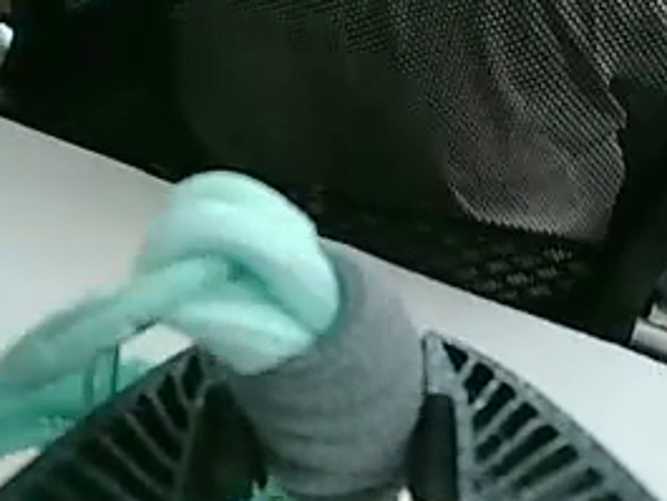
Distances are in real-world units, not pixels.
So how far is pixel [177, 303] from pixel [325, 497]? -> Straight line: 29 millimeters.
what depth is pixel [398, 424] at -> Around 122 millimeters.
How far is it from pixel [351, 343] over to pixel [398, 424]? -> Best guess: 12 millimeters.
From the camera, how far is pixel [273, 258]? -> About 113 millimeters.
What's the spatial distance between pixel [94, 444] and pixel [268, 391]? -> ~17 millimeters
